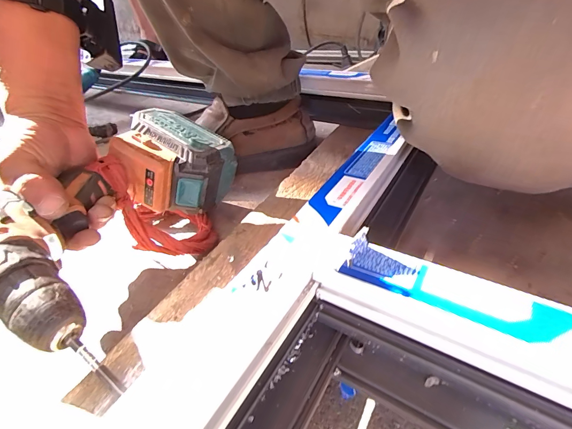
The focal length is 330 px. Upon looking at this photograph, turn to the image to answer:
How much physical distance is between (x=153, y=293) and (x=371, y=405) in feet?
0.634

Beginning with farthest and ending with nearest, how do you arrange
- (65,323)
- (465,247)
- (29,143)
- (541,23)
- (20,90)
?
(465,247) > (20,90) > (29,143) > (65,323) > (541,23)

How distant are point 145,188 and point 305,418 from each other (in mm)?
241

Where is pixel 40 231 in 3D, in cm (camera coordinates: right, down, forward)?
(-17.2, 1.2, 21.4)

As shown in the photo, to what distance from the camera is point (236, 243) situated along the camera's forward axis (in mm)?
269

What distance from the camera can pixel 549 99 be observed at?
5.90 inches

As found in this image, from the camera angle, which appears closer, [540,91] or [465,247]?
[540,91]

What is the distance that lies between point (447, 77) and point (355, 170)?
8.9cm

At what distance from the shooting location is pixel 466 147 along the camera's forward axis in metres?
0.180

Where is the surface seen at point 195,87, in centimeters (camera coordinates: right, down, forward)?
(-18.6, -25.8, 65.3)

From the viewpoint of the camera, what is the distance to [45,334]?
0.167 m

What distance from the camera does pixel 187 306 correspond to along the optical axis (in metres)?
0.218

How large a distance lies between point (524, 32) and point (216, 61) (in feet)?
0.980

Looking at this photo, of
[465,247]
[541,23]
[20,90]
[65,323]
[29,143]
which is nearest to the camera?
[541,23]

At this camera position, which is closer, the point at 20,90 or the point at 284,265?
the point at 284,265

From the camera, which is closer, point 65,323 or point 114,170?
point 65,323

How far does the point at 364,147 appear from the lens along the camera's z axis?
275mm

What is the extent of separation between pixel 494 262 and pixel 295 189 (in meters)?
0.188

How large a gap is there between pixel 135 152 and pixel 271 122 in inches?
7.25

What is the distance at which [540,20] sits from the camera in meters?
0.143

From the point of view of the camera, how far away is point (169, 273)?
1.004ft

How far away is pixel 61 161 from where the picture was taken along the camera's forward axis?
25.2 centimetres

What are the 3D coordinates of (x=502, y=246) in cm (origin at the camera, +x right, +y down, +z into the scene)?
(20.0, 3.0, 33.0)
